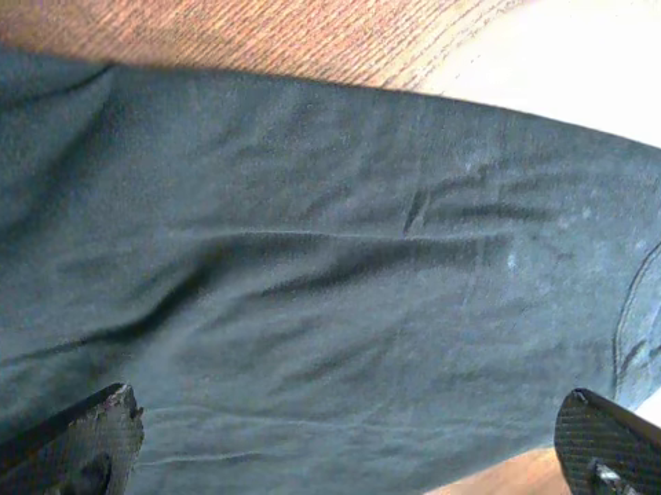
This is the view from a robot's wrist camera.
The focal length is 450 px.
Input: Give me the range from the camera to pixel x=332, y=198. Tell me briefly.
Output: About 8.2 inches from the camera.
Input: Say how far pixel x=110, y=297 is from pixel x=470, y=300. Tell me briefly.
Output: ~7.0 inches
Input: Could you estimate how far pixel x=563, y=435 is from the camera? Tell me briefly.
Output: Approximately 3.6 inches.
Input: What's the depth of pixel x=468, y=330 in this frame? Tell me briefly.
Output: Roughly 9.5 inches from the viewpoint.
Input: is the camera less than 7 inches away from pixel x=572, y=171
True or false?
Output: False
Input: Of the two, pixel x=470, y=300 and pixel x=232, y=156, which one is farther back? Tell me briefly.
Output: Pixel x=470, y=300.
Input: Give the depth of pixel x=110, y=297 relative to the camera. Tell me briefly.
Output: That's 8.3 inches.
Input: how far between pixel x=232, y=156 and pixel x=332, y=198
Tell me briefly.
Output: Around 1.9 inches, point to point.
